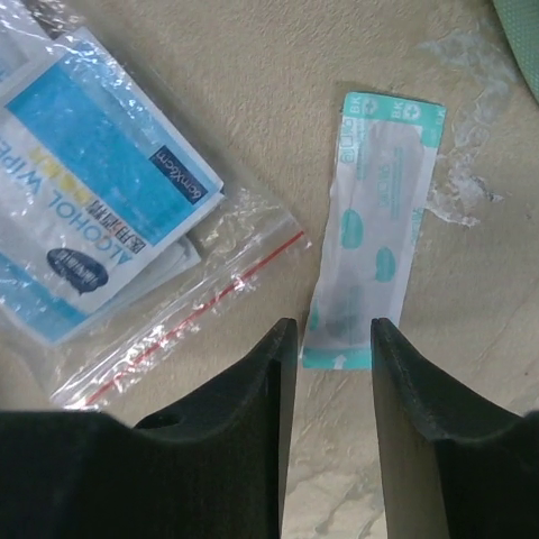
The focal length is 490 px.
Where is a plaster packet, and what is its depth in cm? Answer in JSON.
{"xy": [391, 128], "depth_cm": 13.8}
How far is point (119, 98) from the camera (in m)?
0.11
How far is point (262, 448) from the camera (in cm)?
8.1
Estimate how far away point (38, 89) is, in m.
0.11
